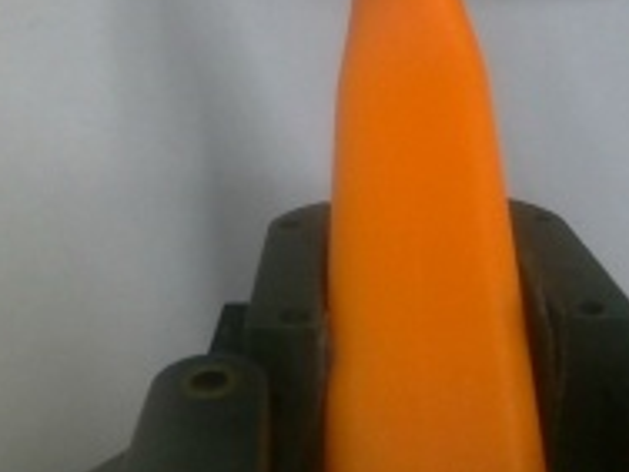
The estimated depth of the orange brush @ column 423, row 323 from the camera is 7.7 centimeters.
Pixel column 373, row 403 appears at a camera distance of 7.3 centimeters.
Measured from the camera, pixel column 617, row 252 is 16.6 centimeters away.
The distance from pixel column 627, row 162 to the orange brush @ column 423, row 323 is 12.8 centimeters.
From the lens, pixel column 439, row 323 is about 7.7 centimeters away.
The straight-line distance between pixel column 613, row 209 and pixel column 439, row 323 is 11.4 centimeters.
